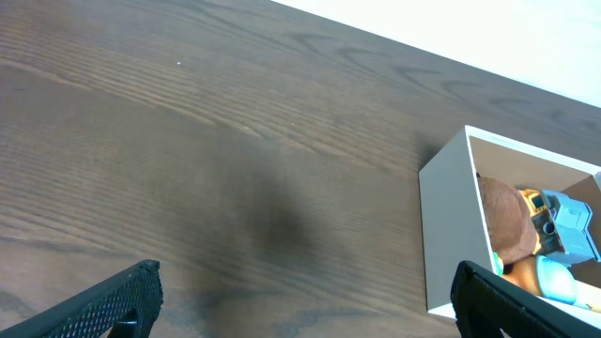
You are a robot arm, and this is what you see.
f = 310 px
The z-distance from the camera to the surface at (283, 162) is 38 cm.
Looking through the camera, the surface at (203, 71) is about 44 cm away.
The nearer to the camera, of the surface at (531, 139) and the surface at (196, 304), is the surface at (196, 304).
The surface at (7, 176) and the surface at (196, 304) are 23 cm apart.
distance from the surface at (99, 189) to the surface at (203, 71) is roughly 22 cm
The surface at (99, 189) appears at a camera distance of 31 cm.
